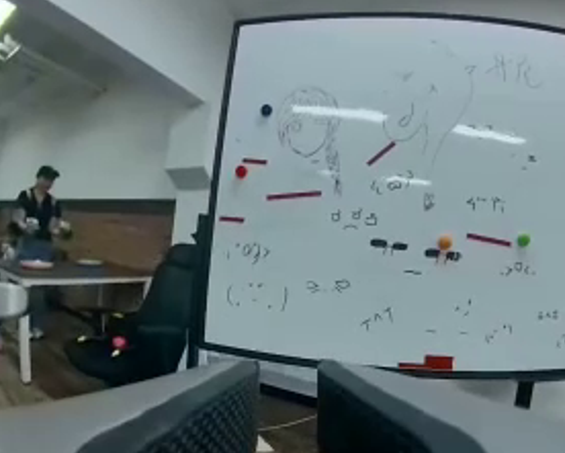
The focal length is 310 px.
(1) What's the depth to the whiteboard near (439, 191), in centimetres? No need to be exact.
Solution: approximately 66 centimetres
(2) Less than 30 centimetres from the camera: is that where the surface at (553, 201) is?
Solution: no
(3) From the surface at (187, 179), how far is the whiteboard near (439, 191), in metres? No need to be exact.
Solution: approximately 2.07 metres
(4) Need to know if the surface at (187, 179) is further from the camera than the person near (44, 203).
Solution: no
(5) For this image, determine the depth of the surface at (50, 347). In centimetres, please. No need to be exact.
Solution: approximately 241 centimetres
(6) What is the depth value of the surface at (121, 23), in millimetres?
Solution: approximately 1530 millimetres
